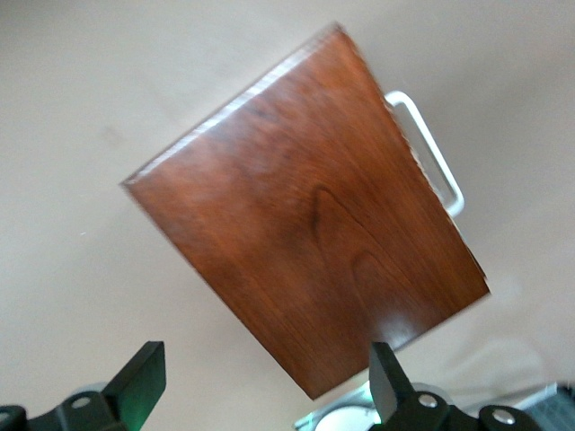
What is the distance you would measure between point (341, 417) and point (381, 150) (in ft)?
1.887

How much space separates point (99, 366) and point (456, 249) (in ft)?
2.108

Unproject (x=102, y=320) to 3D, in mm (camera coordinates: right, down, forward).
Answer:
(-332, 178, 611)

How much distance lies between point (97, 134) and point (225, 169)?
29.7 cm

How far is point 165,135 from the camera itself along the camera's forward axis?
1.724ft

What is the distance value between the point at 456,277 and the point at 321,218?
6.79 inches

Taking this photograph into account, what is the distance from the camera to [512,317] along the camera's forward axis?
0.667m

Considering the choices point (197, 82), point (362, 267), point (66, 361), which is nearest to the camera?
point (362, 267)

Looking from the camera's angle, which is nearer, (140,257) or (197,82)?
(197,82)

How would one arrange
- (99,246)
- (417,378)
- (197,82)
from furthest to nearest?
(417,378) > (99,246) > (197,82)

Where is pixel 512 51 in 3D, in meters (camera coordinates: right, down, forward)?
(0.336, -0.254, 0.521)

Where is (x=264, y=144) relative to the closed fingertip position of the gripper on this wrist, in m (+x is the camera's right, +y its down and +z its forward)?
(-0.014, -0.135, 0.171)

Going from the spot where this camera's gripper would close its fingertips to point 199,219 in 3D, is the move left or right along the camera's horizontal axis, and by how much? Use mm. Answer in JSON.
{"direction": "left", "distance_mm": 82}

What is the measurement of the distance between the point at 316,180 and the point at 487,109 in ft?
1.223

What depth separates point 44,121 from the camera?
1.665 ft

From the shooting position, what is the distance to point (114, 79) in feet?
1.631

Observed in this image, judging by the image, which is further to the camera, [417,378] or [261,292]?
[417,378]

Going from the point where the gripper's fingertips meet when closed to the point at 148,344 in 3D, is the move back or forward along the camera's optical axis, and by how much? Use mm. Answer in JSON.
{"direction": "back", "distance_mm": 21}

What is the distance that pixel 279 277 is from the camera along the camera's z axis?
0.378 meters

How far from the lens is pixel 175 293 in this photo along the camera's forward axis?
1.985 feet

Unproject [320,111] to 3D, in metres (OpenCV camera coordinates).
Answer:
(0.028, -0.102, 0.330)

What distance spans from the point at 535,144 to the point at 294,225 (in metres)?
0.469

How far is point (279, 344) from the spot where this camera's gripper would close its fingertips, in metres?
0.255

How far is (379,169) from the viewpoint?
350 mm

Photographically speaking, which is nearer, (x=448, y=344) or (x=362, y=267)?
(x=362, y=267)

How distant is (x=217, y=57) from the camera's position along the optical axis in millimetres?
498

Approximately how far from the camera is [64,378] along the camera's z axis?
2.107ft
